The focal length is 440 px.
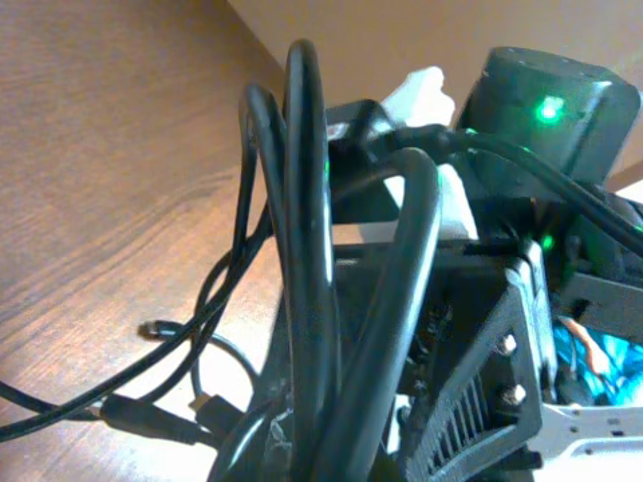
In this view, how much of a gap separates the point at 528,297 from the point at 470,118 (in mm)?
101

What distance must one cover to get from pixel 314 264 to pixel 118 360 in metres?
0.298

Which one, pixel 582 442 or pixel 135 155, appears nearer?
pixel 582 442

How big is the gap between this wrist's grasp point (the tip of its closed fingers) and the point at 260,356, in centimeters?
34.6

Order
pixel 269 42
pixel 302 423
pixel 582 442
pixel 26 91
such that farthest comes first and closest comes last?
pixel 269 42 > pixel 26 91 > pixel 582 442 > pixel 302 423

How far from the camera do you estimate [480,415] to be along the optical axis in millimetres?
144

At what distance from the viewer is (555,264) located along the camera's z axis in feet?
0.709

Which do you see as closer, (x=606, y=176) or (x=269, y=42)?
(x=606, y=176)

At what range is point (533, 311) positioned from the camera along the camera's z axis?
15.0cm

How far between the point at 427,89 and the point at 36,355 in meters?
0.291

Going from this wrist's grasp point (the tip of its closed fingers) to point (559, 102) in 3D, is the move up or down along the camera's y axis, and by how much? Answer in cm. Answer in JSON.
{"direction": "up", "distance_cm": 9.3}

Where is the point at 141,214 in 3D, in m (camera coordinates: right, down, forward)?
(-0.168, -0.024, 0.407)

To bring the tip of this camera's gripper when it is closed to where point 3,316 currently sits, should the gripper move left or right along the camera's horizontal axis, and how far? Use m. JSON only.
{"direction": "left", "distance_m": 0.207}

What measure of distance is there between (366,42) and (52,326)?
0.654m

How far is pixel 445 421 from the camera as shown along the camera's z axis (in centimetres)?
13.0

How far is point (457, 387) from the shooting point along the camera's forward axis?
0.132 metres

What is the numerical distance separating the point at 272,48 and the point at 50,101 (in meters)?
0.492

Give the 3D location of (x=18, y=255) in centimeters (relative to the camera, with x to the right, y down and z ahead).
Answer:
(-21.6, 1.0, 30.9)

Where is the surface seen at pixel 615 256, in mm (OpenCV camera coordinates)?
(142, 7, 208)

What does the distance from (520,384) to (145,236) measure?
344 mm

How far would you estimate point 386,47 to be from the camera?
2.426ft

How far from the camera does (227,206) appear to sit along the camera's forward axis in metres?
0.502

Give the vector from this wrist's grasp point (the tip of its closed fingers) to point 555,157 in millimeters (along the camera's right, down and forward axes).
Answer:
(107, -72, 101)

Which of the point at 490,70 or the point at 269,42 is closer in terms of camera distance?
the point at 490,70

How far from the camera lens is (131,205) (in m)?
0.404

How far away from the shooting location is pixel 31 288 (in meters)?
0.304

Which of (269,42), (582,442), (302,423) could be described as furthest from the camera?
(269,42)
